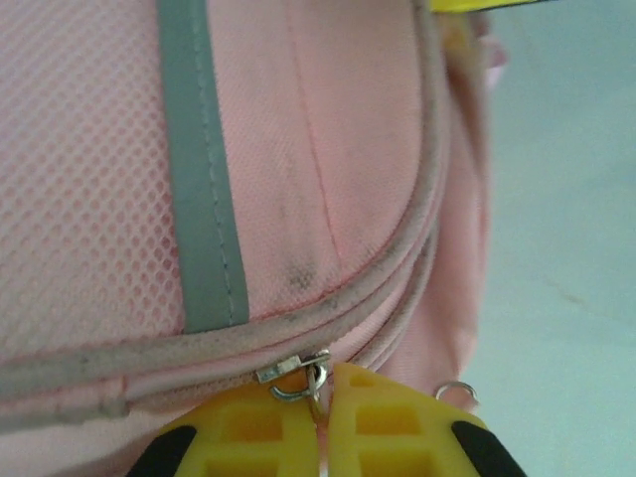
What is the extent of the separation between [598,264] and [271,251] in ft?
0.813

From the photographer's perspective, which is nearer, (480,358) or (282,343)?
(282,343)

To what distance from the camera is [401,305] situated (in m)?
0.117

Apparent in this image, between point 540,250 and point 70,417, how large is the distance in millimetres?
244

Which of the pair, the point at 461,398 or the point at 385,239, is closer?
the point at 385,239

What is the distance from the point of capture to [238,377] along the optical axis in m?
0.072

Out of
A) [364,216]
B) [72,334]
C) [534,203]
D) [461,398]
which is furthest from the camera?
[534,203]

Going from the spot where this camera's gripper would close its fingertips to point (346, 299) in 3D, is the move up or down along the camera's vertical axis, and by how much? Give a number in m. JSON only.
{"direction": "up", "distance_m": 0.022}

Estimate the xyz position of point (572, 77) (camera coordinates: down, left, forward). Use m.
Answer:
(-0.112, -0.179, 0.273)

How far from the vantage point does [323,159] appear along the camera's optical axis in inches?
3.68

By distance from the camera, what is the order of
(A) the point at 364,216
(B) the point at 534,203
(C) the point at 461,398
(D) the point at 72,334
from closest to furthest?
1. (D) the point at 72,334
2. (A) the point at 364,216
3. (C) the point at 461,398
4. (B) the point at 534,203

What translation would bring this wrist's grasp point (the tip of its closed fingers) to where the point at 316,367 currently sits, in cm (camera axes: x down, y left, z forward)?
(-0.8, 0.2, -1.3)

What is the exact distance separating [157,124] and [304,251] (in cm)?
3.7

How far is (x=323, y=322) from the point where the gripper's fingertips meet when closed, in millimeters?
24

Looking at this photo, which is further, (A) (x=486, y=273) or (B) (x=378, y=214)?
(A) (x=486, y=273)

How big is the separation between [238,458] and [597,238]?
0.269 metres

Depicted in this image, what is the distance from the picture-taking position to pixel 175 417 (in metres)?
0.071

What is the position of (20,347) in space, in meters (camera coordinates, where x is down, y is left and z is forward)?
(0.016, 0.044, 0.056)

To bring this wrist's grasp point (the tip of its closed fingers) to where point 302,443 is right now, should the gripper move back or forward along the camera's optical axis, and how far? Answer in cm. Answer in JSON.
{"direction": "back", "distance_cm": 3.3}

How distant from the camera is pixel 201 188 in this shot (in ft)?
0.233

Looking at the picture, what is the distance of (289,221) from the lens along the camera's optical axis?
83 millimetres

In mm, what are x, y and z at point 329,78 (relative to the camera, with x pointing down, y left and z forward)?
(-40, -3, 99)

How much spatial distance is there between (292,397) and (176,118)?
56 mm

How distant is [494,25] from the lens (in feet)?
0.860

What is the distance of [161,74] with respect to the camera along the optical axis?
71 mm

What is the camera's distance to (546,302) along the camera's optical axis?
8.87 inches
